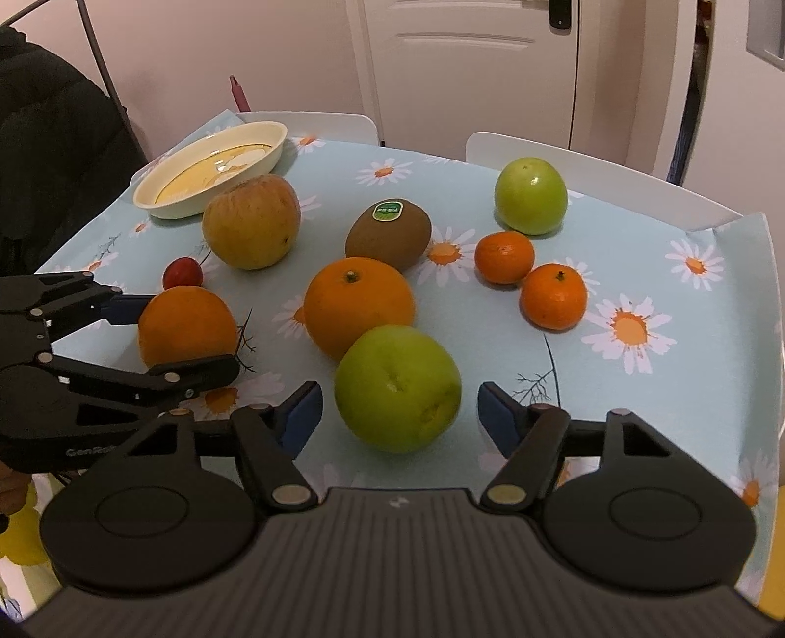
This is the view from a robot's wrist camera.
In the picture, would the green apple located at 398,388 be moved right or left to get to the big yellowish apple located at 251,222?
left

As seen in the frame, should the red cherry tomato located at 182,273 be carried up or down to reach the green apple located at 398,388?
down

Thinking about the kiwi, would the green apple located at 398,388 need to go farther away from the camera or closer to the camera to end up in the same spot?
farther

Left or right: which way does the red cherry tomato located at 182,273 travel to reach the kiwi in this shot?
right

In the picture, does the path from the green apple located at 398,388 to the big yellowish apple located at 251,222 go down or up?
up

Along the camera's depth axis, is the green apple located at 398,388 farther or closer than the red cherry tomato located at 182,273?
closer

